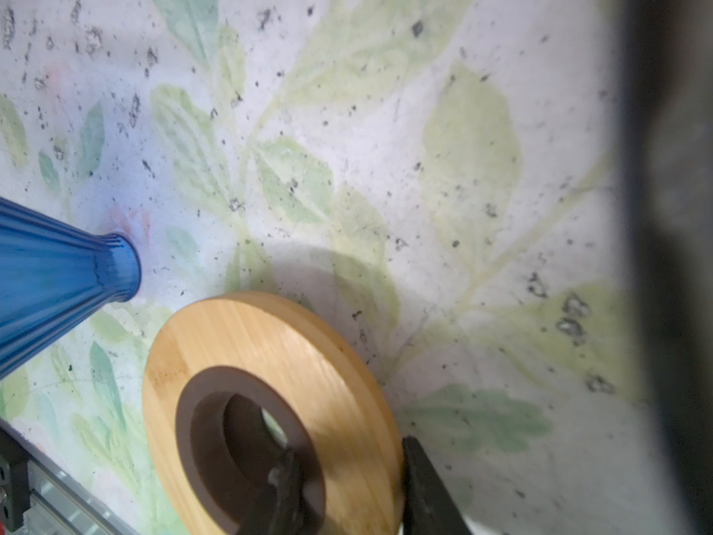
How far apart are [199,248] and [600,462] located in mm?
151

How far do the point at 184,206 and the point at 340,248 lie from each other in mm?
73

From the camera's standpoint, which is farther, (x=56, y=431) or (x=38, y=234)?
(x=56, y=431)

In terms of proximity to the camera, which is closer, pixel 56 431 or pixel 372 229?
pixel 372 229

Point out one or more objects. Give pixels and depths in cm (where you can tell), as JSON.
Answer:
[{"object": "blue ribbed dripper", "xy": [12, 282], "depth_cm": 9.2}, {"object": "wooden ring", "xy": [267, 398]}]

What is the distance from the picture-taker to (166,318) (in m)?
0.138

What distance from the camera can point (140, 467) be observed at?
0.160m

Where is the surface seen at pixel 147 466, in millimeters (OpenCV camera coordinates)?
(-115, 102, 158)

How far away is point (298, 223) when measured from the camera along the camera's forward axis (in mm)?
106

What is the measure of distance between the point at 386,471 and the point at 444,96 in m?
0.093

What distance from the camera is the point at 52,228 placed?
0.366 ft

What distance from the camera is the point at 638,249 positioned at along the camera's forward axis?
0.073 m

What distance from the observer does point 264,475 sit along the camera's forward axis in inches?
4.39

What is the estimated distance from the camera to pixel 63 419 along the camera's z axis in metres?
0.186

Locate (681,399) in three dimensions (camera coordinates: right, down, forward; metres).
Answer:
(0.079, 0.030, 0.072)

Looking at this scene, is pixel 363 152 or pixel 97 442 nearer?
pixel 363 152

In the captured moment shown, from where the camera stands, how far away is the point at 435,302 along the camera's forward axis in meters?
0.092

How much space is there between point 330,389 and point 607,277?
0.074 m
